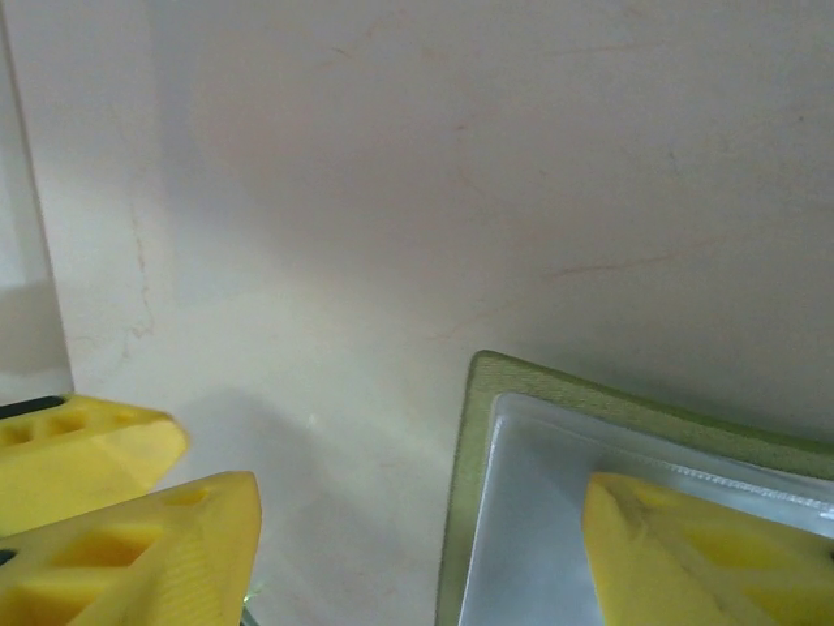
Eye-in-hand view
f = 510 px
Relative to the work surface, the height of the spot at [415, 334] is 0.000 meters.
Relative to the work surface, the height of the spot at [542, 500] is 0.023 meters.
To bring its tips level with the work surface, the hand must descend 0.051 meters.
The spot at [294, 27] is 0.000 meters above the work surface.
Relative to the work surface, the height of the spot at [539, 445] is 0.024 meters.
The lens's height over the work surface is 0.112 meters.
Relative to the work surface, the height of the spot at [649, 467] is 0.020 meters.
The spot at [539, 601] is 0.023 meters above the work surface.
